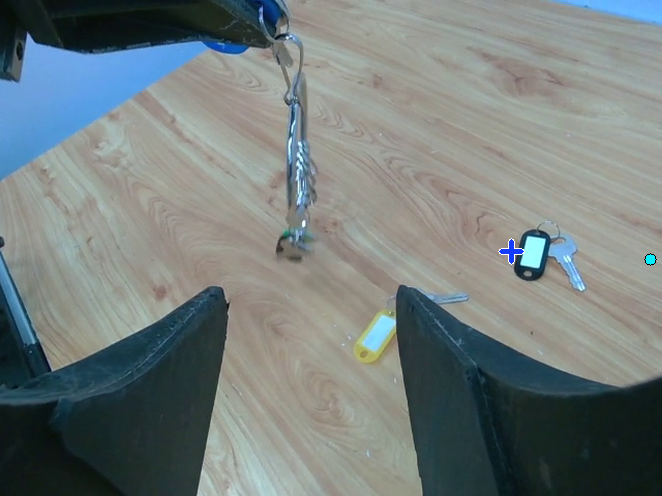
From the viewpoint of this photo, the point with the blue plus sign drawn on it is 14.6 inches away.
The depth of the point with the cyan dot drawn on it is 13.5 inches.
